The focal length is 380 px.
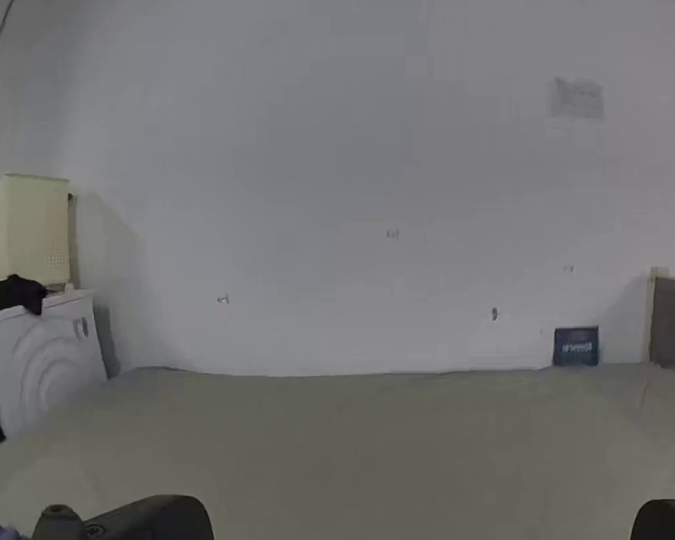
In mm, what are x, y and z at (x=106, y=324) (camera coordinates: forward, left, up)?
(1525, 1062, -207)

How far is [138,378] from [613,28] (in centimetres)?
226.2

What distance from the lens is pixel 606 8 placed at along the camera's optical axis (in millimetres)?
1021

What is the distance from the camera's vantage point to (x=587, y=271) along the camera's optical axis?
43.16 inches

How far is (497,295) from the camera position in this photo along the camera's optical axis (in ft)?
3.841

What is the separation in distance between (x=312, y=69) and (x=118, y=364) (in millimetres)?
1451

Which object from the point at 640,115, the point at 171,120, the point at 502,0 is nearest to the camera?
the point at 640,115

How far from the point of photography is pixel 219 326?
4.567 ft

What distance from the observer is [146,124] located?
143.5 cm

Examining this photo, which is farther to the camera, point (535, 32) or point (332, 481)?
point (535, 32)

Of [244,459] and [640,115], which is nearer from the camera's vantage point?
[244,459]

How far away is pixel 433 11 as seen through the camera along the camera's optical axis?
1176 millimetres

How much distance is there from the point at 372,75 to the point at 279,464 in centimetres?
121.9

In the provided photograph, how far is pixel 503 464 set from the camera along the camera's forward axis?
57.2 cm

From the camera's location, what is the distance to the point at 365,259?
1.260 m

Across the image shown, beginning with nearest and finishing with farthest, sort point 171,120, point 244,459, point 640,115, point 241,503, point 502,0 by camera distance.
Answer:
point 241,503, point 244,459, point 640,115, point 502,0, point 171,120

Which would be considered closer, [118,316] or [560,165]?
[560,165]

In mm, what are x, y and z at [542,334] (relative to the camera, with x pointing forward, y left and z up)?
(1139, -699, -215)

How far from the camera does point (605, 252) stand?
1.078 m

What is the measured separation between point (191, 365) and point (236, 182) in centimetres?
72.0

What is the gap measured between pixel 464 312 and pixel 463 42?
3.208 feet

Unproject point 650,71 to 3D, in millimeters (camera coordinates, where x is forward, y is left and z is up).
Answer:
(995, -1143, 852)

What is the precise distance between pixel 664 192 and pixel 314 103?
1.327 meters
